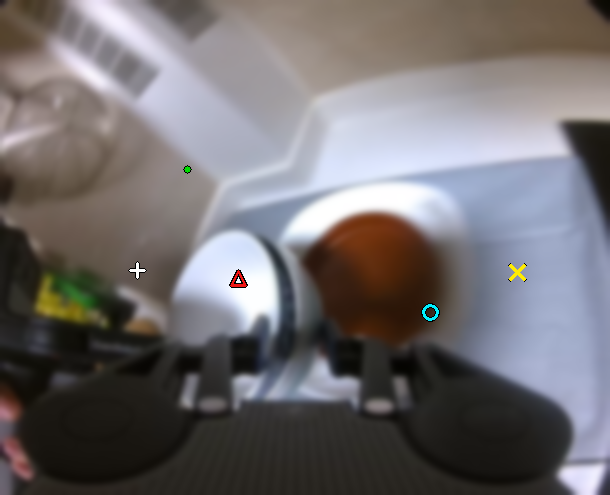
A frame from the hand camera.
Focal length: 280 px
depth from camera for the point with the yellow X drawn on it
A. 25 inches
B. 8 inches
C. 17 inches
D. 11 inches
B. 8 inches
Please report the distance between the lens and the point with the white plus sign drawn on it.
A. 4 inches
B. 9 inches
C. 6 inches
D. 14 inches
D. 14 inches
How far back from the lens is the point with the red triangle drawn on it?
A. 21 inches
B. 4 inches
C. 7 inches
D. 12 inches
C. 7 inches
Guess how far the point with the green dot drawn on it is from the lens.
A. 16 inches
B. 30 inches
A. 16 inches
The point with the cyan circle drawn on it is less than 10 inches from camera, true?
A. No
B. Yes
B. Yes
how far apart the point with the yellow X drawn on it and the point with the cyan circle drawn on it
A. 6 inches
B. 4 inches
B. 4 inches
